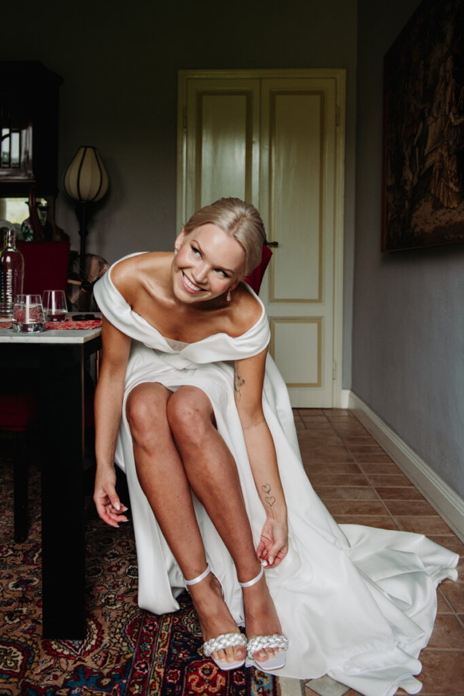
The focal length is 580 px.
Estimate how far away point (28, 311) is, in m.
1.492
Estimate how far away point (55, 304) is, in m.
1.820
